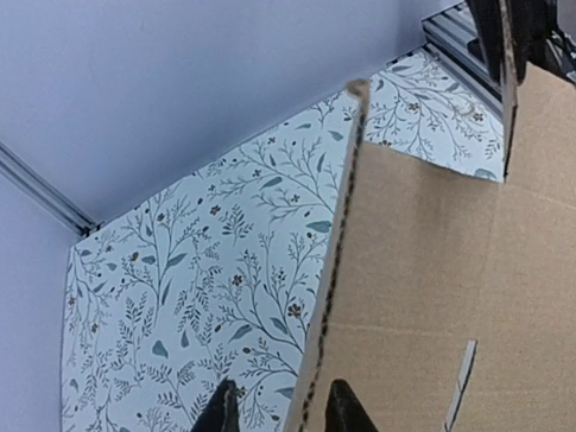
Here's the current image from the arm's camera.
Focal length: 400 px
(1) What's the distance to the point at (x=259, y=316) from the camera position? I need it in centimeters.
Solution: It's roughly 44.5 centimeters from the lens.
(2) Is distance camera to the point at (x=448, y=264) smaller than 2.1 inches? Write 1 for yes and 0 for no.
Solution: 0
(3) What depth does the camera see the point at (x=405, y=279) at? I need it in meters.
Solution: I'd say 0.123 meters.
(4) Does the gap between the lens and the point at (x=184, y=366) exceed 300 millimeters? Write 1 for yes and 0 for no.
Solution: 1
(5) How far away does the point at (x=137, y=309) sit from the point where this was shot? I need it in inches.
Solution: Roughly 20.8 inches from the viewpoint.
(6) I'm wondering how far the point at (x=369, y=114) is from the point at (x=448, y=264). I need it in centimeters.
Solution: My estimate is 45.2 centimeters.
